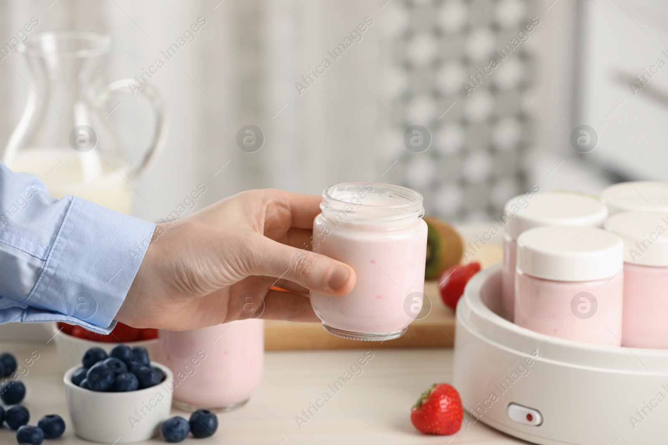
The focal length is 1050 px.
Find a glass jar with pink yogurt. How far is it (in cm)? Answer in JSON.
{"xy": [373, 259], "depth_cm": 54.9}
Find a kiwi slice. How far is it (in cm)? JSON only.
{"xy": [441, 247], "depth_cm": 83.6}
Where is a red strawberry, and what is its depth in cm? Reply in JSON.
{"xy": [438, 410], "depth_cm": 59.9}
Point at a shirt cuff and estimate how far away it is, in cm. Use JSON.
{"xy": [91, 266], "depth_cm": 56.5}
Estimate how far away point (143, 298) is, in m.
0.581
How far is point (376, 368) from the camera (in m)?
0.693
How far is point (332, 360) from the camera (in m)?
0.703
